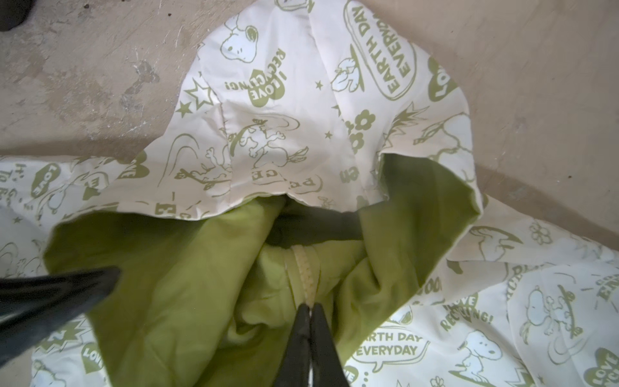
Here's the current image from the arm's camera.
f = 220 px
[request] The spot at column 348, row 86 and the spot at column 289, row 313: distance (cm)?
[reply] 15.6cm
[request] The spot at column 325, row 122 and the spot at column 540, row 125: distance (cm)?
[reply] 23.5cm
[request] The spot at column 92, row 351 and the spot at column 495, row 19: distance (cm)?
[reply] 54.0cm
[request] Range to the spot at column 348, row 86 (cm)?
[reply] 17.4cm
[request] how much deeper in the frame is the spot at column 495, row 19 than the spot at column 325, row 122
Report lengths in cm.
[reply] 5.8cm
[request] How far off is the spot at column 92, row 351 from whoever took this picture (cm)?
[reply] 21.6cm
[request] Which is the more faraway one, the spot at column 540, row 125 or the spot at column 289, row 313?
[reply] the spot at column 540, row 125
